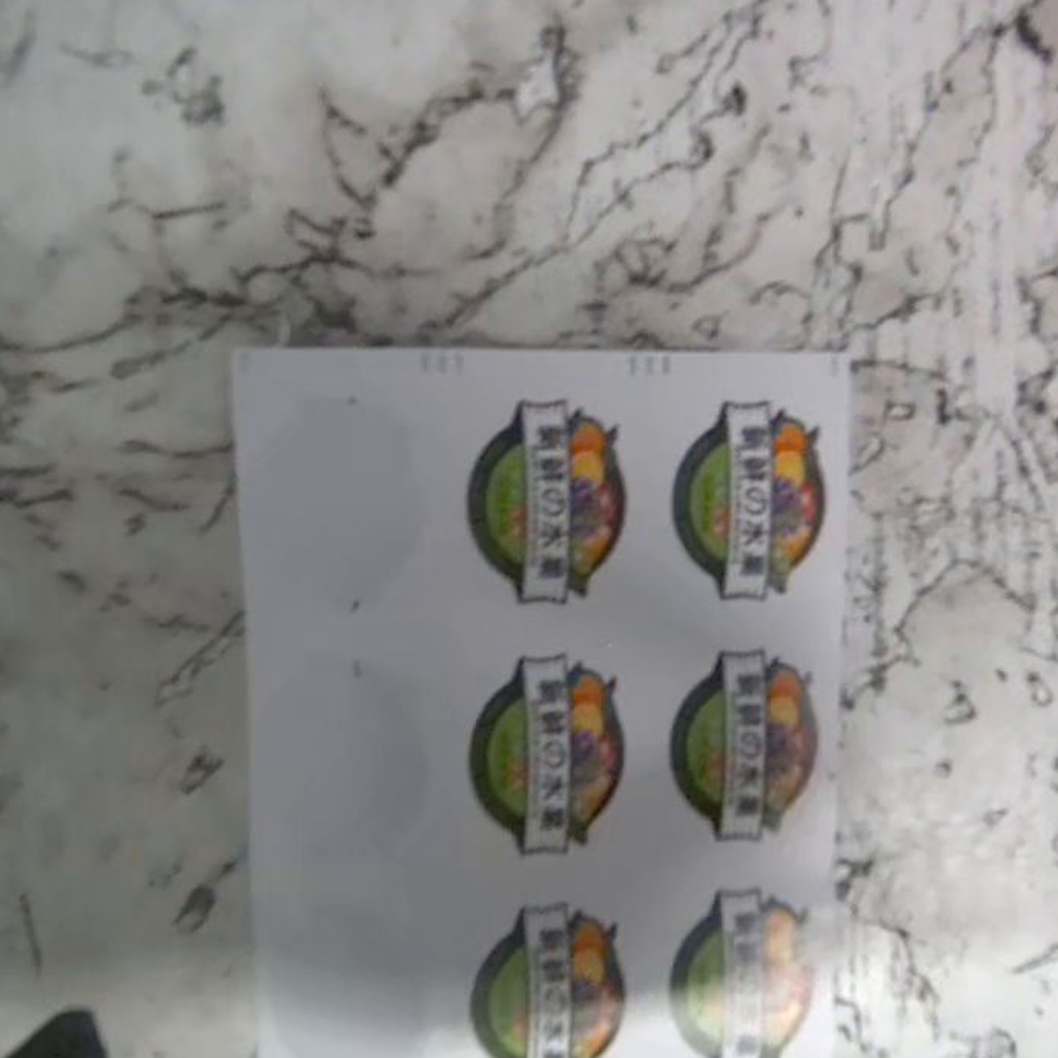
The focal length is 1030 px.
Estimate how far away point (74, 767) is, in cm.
12.2
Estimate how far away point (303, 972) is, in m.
0.127
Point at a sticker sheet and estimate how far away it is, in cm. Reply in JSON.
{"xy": [544, 542], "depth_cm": 12.3}
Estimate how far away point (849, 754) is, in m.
0.129
